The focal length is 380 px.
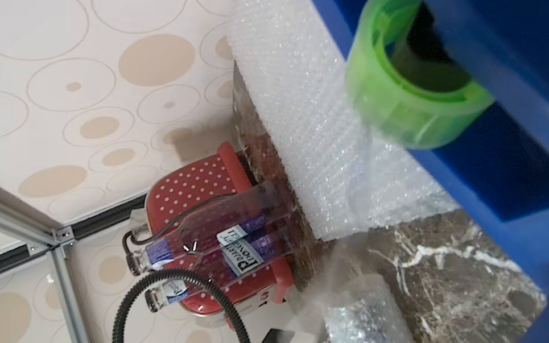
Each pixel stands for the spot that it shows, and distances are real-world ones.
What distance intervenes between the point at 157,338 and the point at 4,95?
0.573m

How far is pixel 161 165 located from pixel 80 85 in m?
0.332

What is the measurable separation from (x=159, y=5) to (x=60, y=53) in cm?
12.6

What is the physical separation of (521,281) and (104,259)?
35.12 inches

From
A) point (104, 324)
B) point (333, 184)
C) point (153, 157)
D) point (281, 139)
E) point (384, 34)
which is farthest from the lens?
point (104, 324)

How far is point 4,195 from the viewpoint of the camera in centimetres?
67.5

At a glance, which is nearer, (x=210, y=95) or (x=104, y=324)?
(x=210, y=95)

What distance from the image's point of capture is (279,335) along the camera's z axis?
1.124 feet

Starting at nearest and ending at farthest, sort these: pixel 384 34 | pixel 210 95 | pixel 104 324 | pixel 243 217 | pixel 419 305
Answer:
pixel 384 34, pixel 419 305, pixel 243 217, pixel 210 95, pixel 104 324

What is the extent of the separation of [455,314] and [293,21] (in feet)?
0.761

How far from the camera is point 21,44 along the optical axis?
0.435 meters

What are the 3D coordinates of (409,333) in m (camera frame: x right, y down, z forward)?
(0.114, 0.125, 0.311)

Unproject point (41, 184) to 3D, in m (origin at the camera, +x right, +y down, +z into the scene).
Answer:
(-0.403, 0.022, 0.697)

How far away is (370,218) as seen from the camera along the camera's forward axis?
292 mm

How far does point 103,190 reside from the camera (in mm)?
828

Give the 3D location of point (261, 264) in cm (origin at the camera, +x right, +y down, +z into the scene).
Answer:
(-1.6, 11.6, 51.6)

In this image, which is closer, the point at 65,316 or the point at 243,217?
the point at 243,217

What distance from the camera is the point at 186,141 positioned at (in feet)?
2.635

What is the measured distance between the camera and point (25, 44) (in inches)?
17.18

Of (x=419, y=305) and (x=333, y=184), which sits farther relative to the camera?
(x=333, y=184)

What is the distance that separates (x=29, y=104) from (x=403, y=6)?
55.0 cm

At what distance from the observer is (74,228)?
893mm

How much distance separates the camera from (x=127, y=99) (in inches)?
23.63
